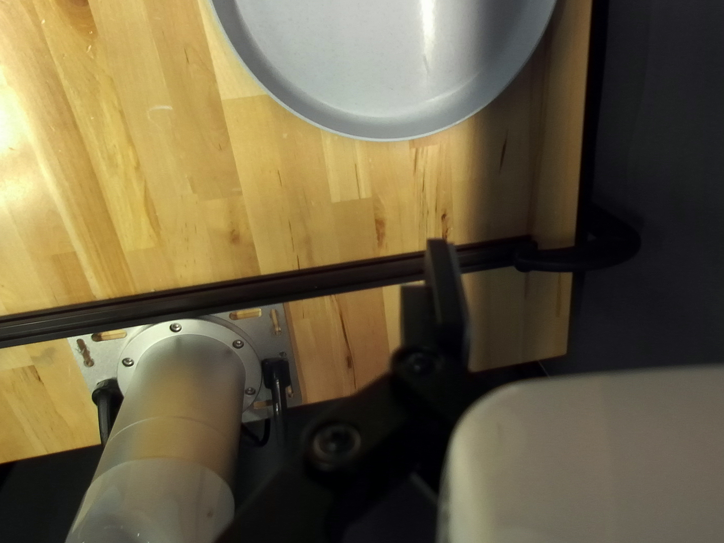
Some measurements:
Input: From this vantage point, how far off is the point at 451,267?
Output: The distance from the camera to the point at 451,267 is 12.7 centimetres.
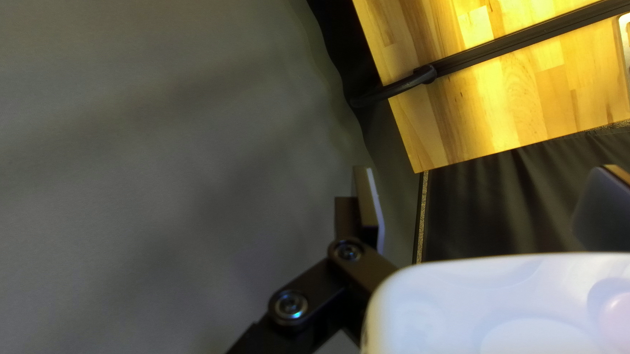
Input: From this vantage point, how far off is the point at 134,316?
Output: The distance from the camera to the point at 134,316 is 25.8 centimetres.
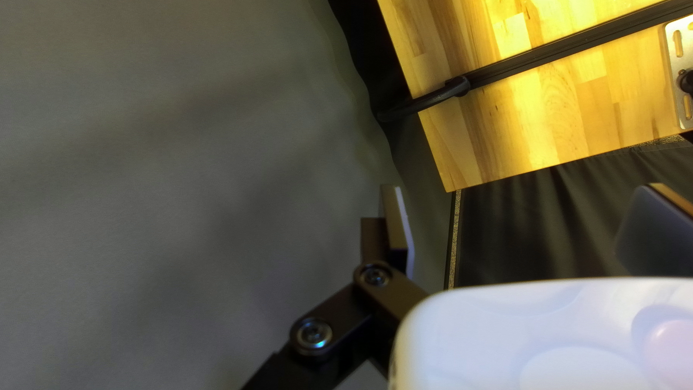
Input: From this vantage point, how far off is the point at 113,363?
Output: The distance from the camera to the point at 113,363 is 23.7 centimetres.
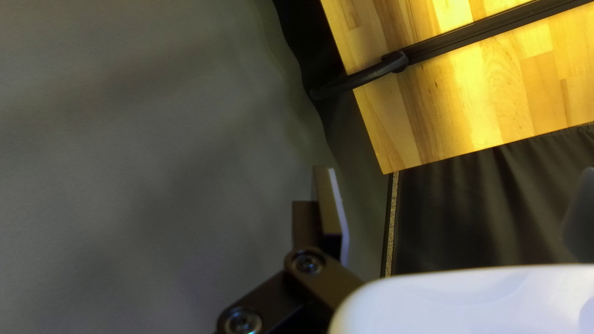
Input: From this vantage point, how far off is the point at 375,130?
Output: The distance from the camera to the point at 375,130 is 60.0 centimetres.
